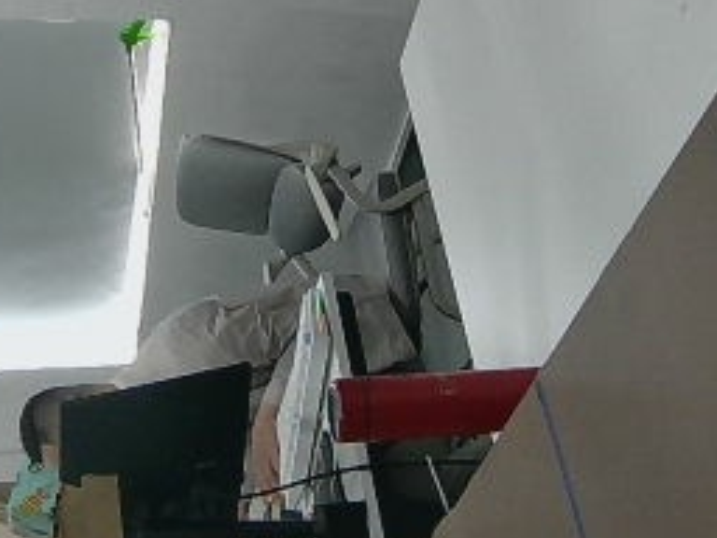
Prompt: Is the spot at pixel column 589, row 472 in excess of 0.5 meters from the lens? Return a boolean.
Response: true

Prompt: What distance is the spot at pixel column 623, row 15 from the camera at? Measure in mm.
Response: Maybe 1149 millimeters.

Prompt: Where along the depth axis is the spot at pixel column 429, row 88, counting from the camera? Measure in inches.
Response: The camera is 66.1 inches from the spot at pixel column 429, row 88.

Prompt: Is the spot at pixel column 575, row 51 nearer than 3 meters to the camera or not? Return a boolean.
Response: true

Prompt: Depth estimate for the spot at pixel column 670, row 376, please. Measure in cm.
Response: It's roughly 90.4 centimeters from the lens.

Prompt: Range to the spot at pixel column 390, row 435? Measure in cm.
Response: I'd say 132.7 centimeters.

